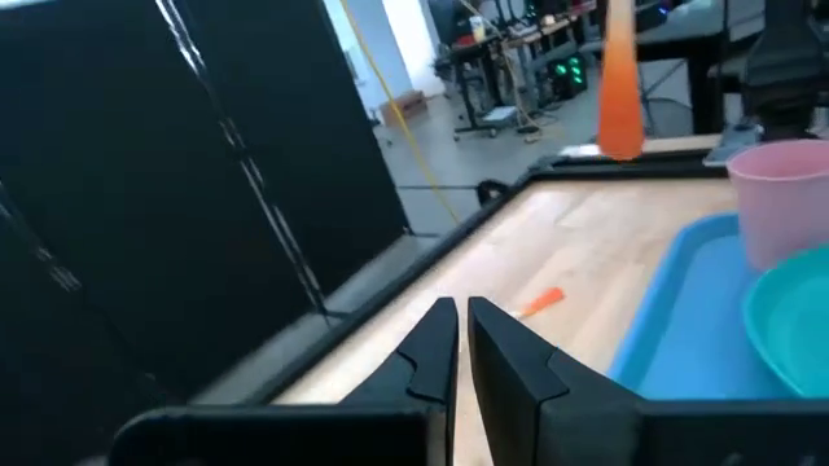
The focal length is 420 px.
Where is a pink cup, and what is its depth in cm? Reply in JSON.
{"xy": [770, 180], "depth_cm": 34.6}
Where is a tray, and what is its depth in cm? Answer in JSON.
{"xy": [687, 355], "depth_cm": 34.9}
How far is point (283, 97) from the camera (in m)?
2.169
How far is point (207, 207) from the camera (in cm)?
200.2
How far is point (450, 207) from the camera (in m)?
3.181
